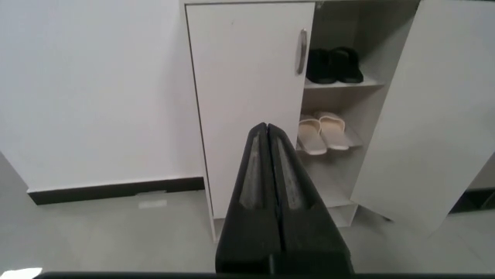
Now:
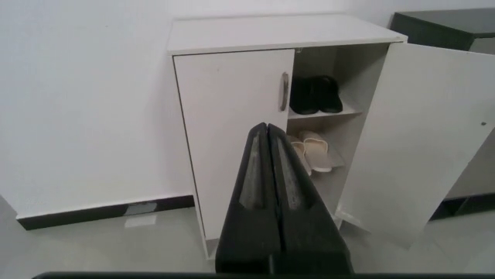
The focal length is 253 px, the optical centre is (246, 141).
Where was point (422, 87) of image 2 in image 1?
[454, 50]
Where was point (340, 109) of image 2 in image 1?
[361, 80]
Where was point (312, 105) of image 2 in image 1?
[330, 75]
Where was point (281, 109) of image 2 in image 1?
[298, 73]
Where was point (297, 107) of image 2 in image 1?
[314, 76]
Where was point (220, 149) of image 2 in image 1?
[233, 116]
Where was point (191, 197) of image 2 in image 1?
[201, 179]
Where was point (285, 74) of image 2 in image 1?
[303, 32]
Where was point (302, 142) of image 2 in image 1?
[317, 119]
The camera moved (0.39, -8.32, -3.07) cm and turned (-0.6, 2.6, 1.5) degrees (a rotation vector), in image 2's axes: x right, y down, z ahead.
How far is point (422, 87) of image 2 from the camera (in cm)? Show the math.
Match in image 1: (454, 50)
Lens distortion: small
Without the rotation = (454, 50) rotated by (0.6, -2.6, -1.5) degrees = (434, 45)
Parallax in y = 45 - 87 = -42 px
Pixels from centre = 45 - 141 = -96 px
Depth = (focal length * move down - pixels from centre * move ahead) / parallax = (253 * (-8.32) - (-96) * (-3.07)) / (-42) = (-2104.96 - 294.72) / (-42) = -2399.68 / (-42) = 57.1 cm
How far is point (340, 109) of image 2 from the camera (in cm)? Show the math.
Match in image 1: (361, 80)
Lens distortion: small
Without the rotation = (361, 80) rotated by (0.6, -2.6, -1.5) degrees = (346, 76)
Parallax in y = 76 - 109 = -33 px
Pixels from centre = 76 - 141 = -65 px
Depth = (focal length * move down - pixels from centre * move ahead) / parallax = (253 * (-8.32) - (-65) * (-3.07)) / (-33) = (-2104.96 - 199.55) / (-33) = -2304.51 / (-33) = 69.8 cm
